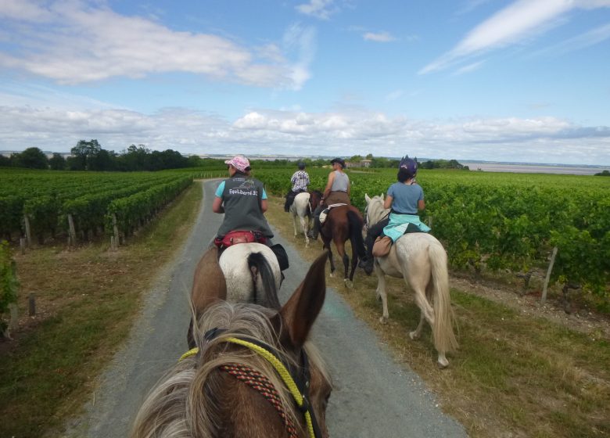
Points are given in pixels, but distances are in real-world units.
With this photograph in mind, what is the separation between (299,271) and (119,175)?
52.6 metres

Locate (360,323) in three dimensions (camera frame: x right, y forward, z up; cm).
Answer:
(100, 618, -186)

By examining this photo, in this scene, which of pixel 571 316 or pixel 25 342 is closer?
pixel 25 342

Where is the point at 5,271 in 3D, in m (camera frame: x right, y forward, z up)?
(-4.53, 5.24, -0.80)

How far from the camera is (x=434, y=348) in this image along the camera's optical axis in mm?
5352

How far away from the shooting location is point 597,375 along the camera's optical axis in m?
4.73

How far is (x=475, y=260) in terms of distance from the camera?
8508 millimetres

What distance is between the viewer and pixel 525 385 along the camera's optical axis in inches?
176

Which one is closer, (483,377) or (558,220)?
(483,377)

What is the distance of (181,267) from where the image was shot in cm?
941

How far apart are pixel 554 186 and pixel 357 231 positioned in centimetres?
2833

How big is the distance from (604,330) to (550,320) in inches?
30.4

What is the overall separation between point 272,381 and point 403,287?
24.1ft

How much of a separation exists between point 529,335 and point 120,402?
20.3ft

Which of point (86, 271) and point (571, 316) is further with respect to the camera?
point (86, 271)

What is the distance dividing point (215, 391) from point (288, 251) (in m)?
9.94

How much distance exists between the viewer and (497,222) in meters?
8.47

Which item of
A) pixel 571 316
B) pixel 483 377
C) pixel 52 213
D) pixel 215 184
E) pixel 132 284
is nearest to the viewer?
pixel 483 377

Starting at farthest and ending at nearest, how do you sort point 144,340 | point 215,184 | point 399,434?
1. point 215,184
2. point 144,340
3. point 399,434

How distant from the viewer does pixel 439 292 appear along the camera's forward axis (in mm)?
4863

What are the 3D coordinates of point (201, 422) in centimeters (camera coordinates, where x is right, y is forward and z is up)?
(-31, 102, -60)

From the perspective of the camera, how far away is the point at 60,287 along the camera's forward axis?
8086 mm

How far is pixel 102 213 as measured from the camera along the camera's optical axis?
46.5ft
